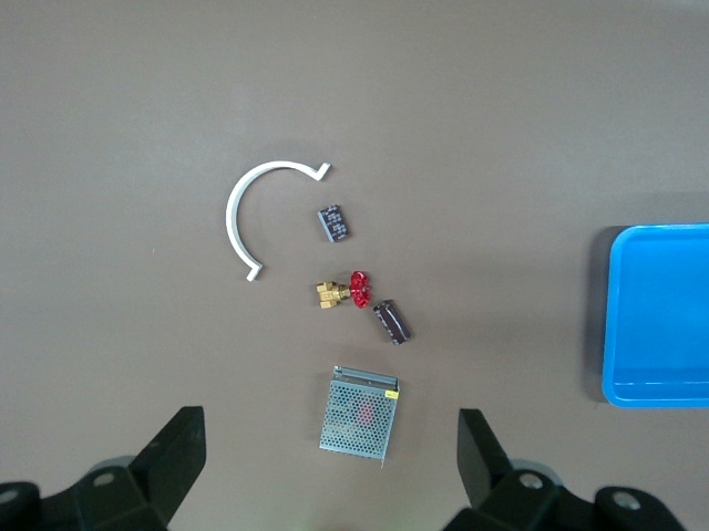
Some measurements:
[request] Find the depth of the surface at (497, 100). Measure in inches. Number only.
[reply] 23.1
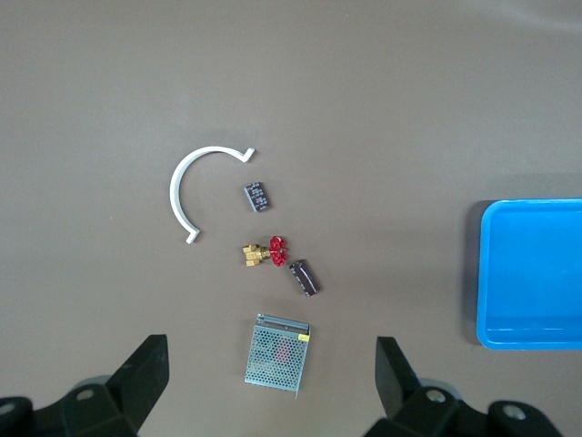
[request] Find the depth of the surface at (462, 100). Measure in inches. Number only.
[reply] 23.6
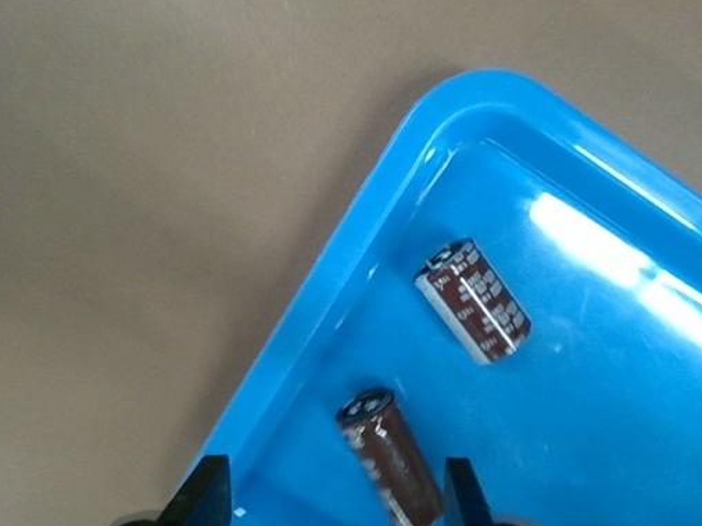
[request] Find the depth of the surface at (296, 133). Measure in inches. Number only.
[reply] 9.2
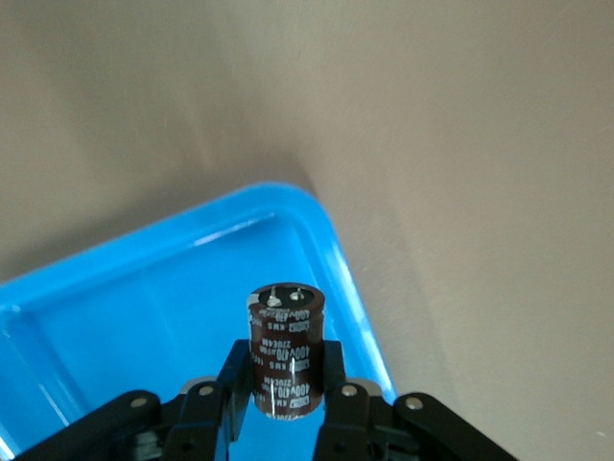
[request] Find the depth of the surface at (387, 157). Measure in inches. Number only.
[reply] 9.2
